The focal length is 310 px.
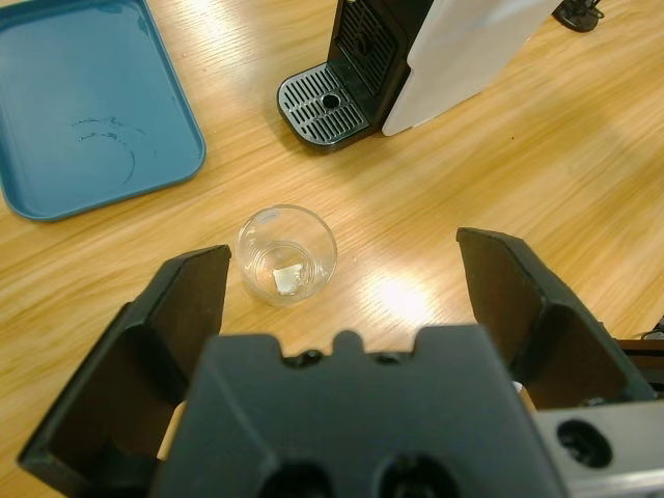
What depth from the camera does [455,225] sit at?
35.3 centimetres

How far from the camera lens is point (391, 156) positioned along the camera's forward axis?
1.158 feet

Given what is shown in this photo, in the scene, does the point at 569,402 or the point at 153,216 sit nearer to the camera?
the point at 569,402

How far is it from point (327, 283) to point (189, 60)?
0.276 metres

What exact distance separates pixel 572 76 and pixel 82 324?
67.9cm

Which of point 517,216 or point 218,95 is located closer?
point 218,95

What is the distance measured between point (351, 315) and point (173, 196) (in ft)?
0.670

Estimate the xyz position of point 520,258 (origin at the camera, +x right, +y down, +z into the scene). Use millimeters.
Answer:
(51, -3, 86)

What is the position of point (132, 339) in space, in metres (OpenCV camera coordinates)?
(-0.048, 0.017, 0.072)

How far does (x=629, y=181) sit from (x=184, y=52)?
59.7 centimetres

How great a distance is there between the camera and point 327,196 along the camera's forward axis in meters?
0.325

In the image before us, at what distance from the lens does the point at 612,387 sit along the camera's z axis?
0.060m

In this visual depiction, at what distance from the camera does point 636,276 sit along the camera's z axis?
39.7 centimetres

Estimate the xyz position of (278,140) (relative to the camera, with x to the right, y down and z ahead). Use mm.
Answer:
(-64, -136, 326)

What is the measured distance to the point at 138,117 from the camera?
296 millimetres

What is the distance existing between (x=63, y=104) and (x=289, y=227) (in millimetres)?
241

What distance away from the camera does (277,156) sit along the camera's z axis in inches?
12.70

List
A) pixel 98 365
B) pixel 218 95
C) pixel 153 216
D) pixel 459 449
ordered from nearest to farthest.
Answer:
1. pixel 459 449
2. pixel 98 365
3. pixel 153 216
4. pixel 218 95

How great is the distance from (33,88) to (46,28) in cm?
7.4

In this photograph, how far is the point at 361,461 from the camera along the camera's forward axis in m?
0.040

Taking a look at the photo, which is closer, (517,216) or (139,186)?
(139,186)

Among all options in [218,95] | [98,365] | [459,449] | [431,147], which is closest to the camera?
[459,449]

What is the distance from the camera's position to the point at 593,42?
18.91 inches
